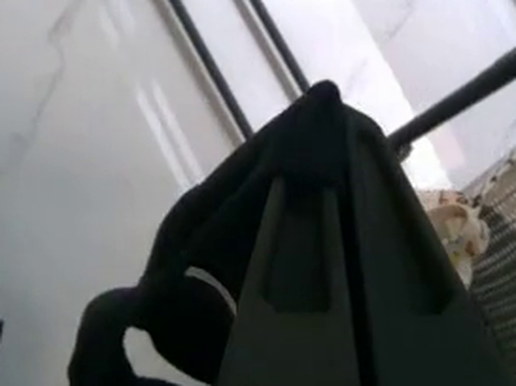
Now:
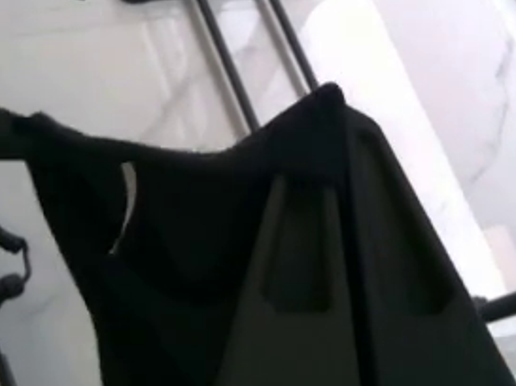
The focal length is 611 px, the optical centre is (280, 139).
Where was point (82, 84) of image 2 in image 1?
out of view
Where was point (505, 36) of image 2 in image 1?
out of view
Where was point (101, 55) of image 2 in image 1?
out of view
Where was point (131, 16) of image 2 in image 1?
out of view
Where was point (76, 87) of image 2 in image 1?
out of view
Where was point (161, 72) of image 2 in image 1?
out of view
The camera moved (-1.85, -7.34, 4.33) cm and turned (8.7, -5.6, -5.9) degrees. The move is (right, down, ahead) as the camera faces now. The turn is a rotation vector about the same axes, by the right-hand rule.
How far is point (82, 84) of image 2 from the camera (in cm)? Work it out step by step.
Same point in image 1: out of view, so can't triangulate
Depth by eye ≈ 103.0 cm
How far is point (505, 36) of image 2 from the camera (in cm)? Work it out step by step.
Same point in image 1: out of view, so can't triangulate
Depth by eye ≈ 146.0 cm
